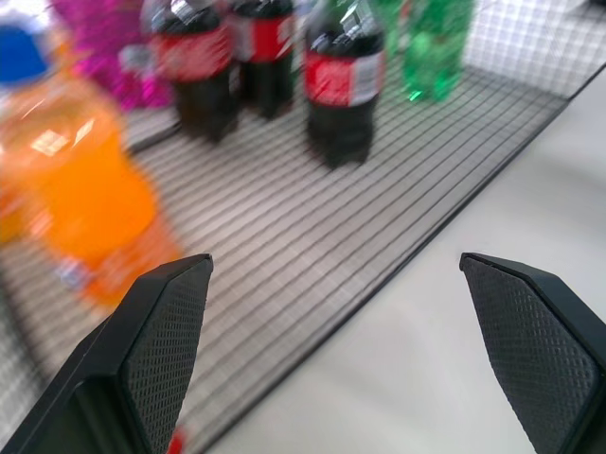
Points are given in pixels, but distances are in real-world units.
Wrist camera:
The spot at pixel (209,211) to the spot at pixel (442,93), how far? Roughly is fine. 10 inches
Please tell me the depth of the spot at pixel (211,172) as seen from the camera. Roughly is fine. 13 inches
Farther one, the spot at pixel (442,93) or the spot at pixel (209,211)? The spot at pixel (442,93)
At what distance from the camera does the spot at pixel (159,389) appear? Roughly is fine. 3 inches
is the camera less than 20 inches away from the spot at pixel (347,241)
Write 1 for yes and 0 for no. 1
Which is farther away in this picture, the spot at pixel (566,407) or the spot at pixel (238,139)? The spot at pixel (238,139)
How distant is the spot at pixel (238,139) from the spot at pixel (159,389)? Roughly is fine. 12 inches
